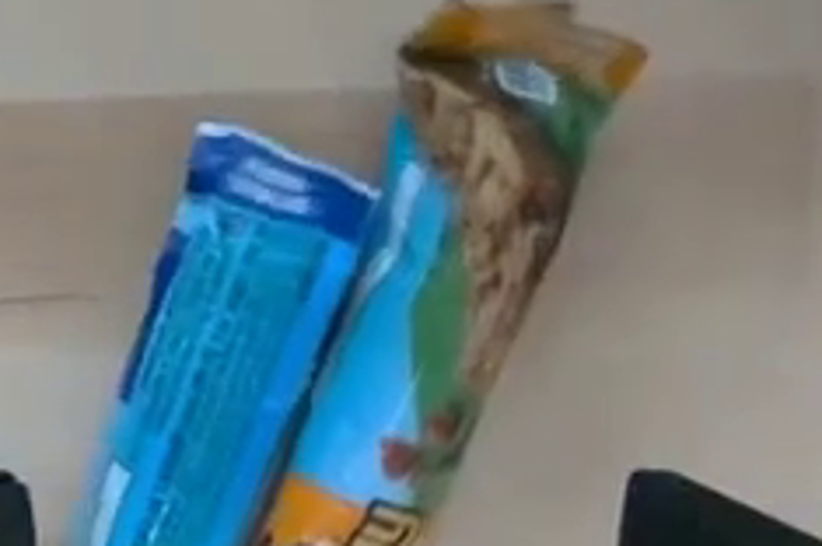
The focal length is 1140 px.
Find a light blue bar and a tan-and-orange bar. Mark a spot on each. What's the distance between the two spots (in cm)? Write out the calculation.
Light blue bar: at (169, 488), depth ≈ 19.1 cm
Tan-and-orange bar: at (414, 383), depth ≈ 18.1 cm
Difference across the image ≈ 4.3 cm
Depth difference = 19.1 − 18.1 = 1.0 cm
Distance = √(difference across the image² + depth difference²) = √(4.3² + 1.0²) = 4.4 cm
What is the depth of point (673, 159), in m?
0.195
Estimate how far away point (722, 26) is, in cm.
19.0
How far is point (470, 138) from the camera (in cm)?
17.4
